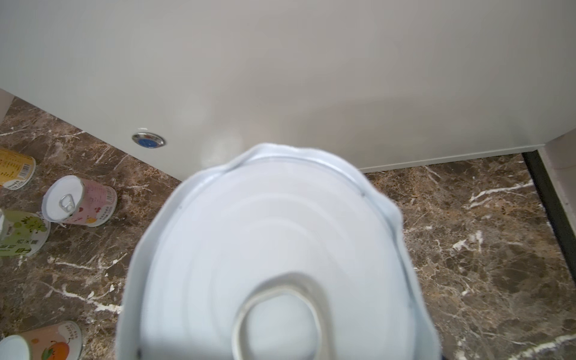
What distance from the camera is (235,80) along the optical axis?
0.462 feet

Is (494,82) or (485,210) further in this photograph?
(485,210)

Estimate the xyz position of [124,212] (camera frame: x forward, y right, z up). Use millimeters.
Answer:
(380, -310, -62)

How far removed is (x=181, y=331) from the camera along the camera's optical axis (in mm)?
55

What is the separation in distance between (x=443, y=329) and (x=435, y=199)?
15.9cm

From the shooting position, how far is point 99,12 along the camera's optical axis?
9.7cm

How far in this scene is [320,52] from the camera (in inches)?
4.95

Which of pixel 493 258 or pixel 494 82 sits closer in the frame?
pixel 494 82

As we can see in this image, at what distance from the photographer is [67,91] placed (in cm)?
13.8

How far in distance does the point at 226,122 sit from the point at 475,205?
355 millimetres

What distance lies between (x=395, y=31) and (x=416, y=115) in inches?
4.14

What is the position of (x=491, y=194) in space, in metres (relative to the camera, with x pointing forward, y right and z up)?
(0.293, 0.297, -0.023)

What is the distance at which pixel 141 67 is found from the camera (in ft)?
0.41

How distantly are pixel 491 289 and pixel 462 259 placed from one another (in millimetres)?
42

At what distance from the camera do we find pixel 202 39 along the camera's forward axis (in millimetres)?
113

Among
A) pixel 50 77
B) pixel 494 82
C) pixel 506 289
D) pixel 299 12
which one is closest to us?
pixel 299 12

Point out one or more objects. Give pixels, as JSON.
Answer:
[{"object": "light-blue tin", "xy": [274, 250]}]

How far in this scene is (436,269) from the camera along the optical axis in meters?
0.28
